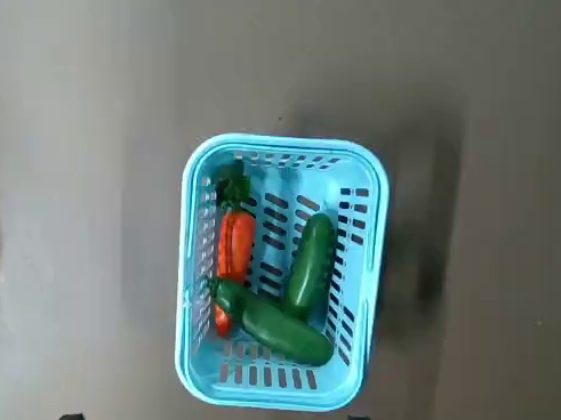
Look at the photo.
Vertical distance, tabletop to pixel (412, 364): 0.0 inches.
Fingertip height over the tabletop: 17.2 inches.
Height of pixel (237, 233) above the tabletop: 1.5 inches.
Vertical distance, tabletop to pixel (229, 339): 1.2 inches.
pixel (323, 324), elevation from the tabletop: 0.7 inches.
